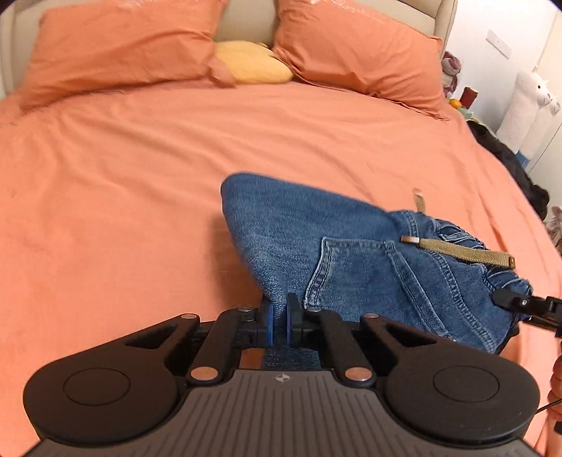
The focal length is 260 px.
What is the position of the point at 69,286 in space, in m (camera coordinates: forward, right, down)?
(0.232, -0.258, 0.059)

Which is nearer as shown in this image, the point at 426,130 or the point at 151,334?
the point at 151,334

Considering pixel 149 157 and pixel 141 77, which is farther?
pixel 141 77

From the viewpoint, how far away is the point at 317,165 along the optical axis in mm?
436

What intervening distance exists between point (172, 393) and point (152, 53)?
72.1 centimetres

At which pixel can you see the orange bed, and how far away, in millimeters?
(123,197), 322 millimeters

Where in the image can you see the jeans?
(351,253)

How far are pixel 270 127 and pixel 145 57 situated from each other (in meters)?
0.401

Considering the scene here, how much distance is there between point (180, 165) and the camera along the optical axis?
1.237 feet

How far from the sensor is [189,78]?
0.546 m

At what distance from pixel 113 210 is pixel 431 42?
4.077ft

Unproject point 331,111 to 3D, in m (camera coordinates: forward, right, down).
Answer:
(0.577, 0.116, -0.305)

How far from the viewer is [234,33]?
663mm

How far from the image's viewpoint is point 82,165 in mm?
341

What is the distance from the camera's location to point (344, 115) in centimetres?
57.6

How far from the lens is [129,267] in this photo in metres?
0.268

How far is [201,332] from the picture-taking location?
0.090 metres

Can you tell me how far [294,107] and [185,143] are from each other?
11.02 inches

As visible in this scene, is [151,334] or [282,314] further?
[282,314]
